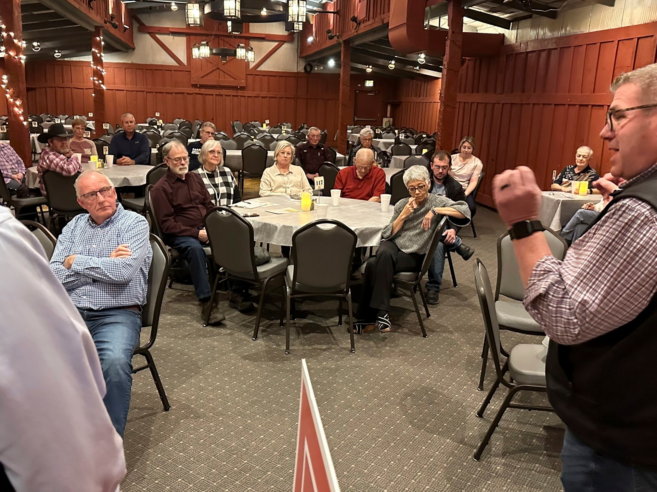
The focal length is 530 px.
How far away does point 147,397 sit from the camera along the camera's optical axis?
3.01 m

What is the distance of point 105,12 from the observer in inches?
508

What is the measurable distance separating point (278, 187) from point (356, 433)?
10.7ft

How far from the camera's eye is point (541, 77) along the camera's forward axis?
8.65 metres

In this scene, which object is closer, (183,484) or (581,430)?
(581,430)

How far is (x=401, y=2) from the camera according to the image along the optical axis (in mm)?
9345

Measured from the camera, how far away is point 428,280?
4.90 meters

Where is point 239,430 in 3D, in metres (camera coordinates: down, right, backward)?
(0.95, -0.46, -2.72)

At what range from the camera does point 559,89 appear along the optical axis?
8.24m

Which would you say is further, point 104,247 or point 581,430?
point 104,247

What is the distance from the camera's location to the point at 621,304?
3.95 feet

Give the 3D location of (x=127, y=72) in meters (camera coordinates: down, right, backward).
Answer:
(-6.45, -7.44, -19.60)

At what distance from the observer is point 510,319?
3.07 metres

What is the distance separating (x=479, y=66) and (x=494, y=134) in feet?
4.97

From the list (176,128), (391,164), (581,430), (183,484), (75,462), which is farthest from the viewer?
(176,128)

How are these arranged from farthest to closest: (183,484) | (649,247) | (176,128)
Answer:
(176,128), (183,484), (649,247)

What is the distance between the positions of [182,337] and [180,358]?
34cm

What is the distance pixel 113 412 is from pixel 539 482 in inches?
76.3

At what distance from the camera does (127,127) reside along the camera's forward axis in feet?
24.8

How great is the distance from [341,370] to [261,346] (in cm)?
64

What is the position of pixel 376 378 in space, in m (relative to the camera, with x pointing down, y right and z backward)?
(0.83, 0.30, -3.34)

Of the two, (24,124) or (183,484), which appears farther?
(24,124)

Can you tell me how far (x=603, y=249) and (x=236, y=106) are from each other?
67.6 feet
